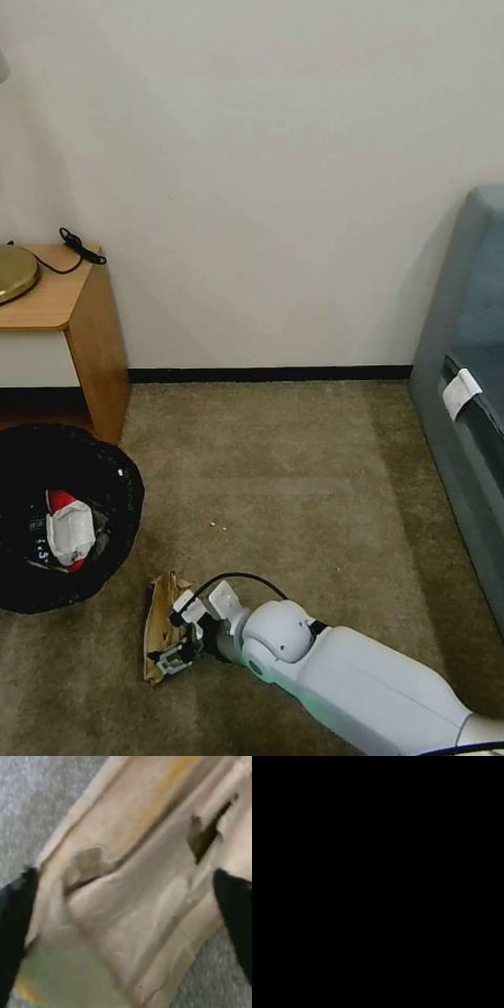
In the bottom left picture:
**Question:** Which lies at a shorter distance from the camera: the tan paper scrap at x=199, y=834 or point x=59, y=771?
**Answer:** the tan paper scrap at x=199, y=834

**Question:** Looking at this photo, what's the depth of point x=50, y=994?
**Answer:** 117 millimeters

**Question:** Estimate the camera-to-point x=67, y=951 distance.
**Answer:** 105 millimeters

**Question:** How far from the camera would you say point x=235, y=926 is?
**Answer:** 108 millimeters

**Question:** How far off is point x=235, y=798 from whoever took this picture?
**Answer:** 120 millimeters

